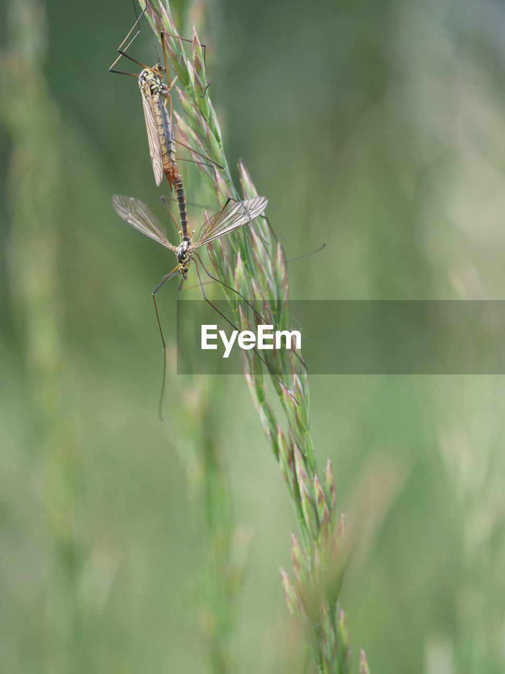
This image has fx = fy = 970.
depth of the crane fly with spread wings located at x=189, y=247
Answer:
129 mm
Depth to the surface at x=50, y=489, please.
Answer:
132 mm
Would you say the crane fly with orange abdomen located at x=156, y=109 lies more than 60 mm from where the camera is?
Answer:
yes
Figure out the depth difference between the surface at x=36, y=312 and the closer surface at x=322, y=483
Answer:
43 mm
Estimate how far from the lens the surface at x=174, y=390 is.
Answer:
122 mm
Roughly how far is the crane fly with orange abdomen located at x=156, y=109 from the crane fly with spread wings located at x=189, y=247 in the actual scene?
Answer:
21 mm
